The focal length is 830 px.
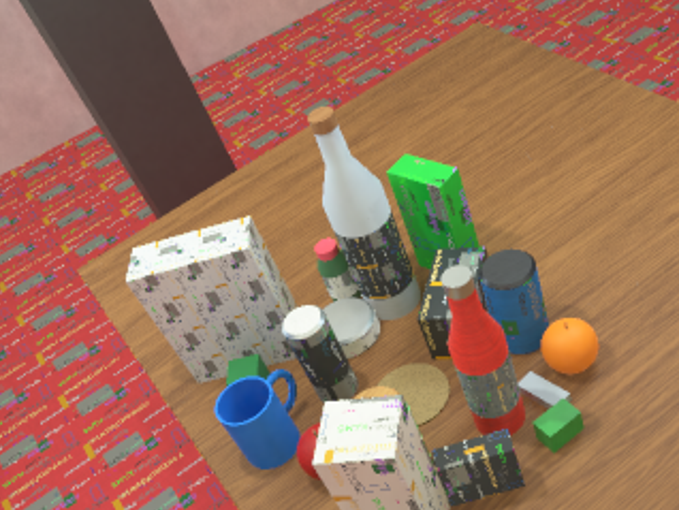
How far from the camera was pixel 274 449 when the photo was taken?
3.166 feet

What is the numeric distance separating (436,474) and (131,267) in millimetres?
451

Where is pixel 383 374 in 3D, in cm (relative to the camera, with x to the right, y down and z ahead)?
(5.5, 15.1, 103.7)

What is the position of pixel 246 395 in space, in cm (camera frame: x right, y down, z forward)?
(-11.1, 16.9, 99.6)

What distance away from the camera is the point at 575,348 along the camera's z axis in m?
0.902

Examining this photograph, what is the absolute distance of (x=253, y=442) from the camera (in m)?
0.951

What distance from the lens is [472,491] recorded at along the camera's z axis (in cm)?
84.9

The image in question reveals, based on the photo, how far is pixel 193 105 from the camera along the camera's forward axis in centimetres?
210.3

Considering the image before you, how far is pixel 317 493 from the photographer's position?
0.936m

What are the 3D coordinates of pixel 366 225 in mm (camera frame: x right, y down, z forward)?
(32, -35, 1000)

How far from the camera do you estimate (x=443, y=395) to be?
975 mm

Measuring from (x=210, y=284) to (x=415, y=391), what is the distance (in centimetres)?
27.9

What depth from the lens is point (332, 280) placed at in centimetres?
112.1

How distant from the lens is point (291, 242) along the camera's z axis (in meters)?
1.300
